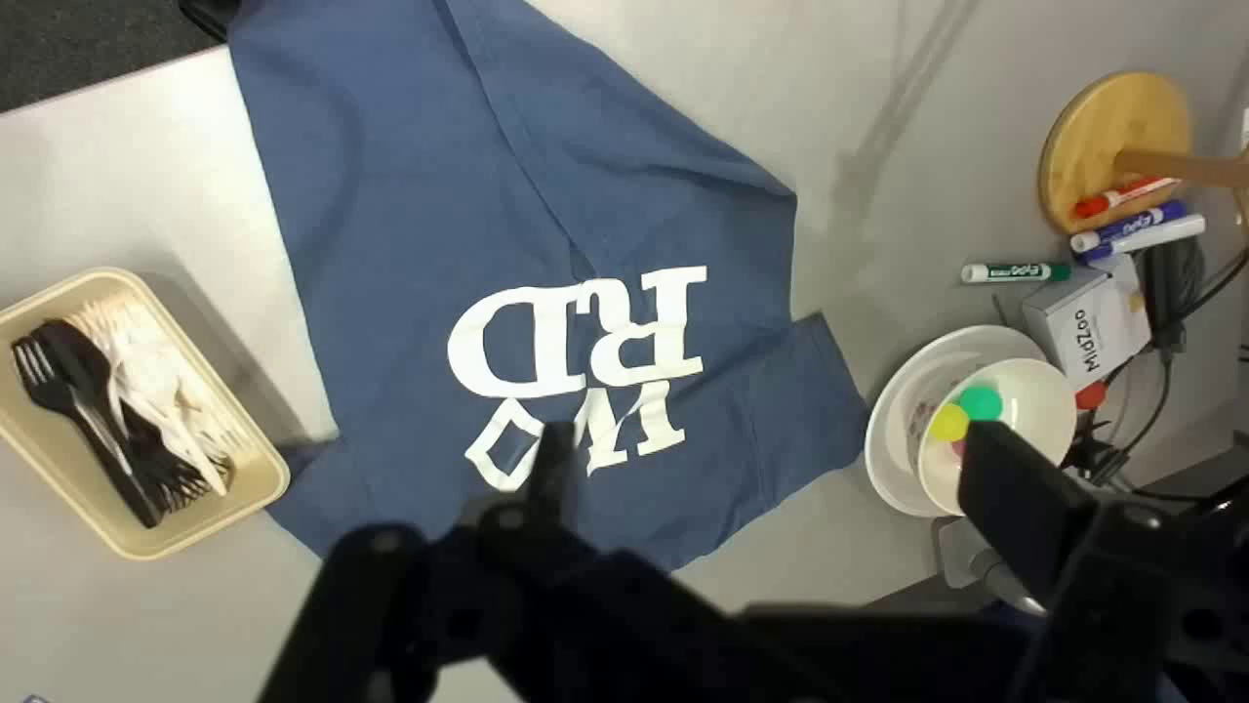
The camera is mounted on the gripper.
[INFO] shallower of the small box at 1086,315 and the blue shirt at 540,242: The blue shirt.
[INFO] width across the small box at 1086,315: 121 millimeters.
